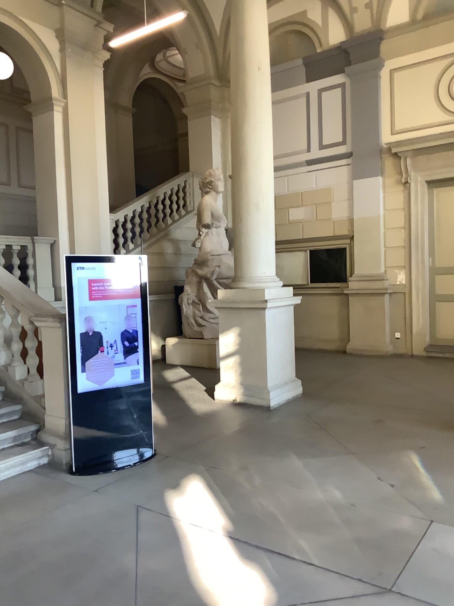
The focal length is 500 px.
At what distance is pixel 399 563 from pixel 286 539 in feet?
2.10

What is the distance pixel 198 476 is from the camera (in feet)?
13.0

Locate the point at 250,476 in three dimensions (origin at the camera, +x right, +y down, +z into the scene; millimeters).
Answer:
(193, 1406, 3932)

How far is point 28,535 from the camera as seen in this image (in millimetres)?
3117

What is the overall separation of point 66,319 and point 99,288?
0.40 m

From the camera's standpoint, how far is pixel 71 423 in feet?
13.9

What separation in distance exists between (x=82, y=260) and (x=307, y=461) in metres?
2.56

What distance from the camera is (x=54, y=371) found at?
4465 millimetres

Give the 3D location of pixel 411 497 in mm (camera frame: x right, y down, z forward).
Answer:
(1280, 1385, 3461)

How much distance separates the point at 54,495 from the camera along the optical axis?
371 cm

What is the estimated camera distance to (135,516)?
3.32 metres

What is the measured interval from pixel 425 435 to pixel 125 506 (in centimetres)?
284

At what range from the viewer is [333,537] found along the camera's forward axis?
2982 mm

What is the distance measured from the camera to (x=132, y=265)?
4586 millimetres

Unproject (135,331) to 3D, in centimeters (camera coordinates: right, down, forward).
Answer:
(-83, 32, 458)

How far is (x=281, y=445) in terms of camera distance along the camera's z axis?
15.2ft
